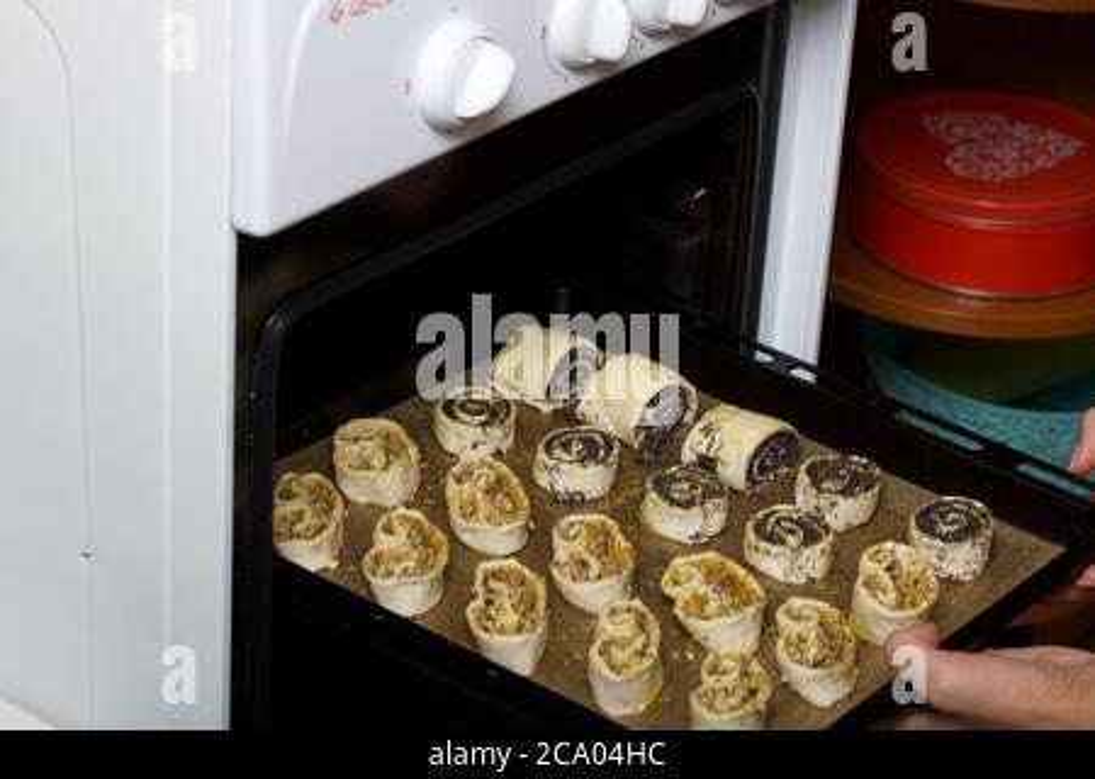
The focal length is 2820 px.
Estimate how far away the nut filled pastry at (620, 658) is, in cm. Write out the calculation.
Edge pixels: (619, 600), (626, 717)
True size: about 5.9 cm
Size in the image = sqrt((626 - 619)^2 + (717 - 600)^2) = 117 px
Distance from the camera = focal length * true size / size in the image = 2820 * 5.9 / 117 = 142.2 cm
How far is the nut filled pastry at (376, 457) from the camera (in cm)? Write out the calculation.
Edge pixels: (332, 462), (420, 462)
True size: about 4.9 cm
Size in the image = 420 - 332 = 88 px
Distance from the camera = focal length * true size / size in the image = 2820 * 4.9 / 88 = 157.0 cm
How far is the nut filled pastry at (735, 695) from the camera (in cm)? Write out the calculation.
Edge pixels: (689, 695), (772, 694)
True size: about 4.1 cm
Size in the image = sqrt((772 - 689)^2 + (695 - 694)^2) = 83 px
Distance from the camera = focal length * true size / size in the image = 2820 * 4.1 / 83 = 139.3 cm
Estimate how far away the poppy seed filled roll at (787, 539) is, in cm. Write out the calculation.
Edge pixels: (741, 542), (834, 542)
True size: about 5.0 cm
Size in the image = 834 - 741 = 93 px
Distance from the camera = focal length * true size / size in the image = 2820 * 5.0 / 93 = 151.6 cm
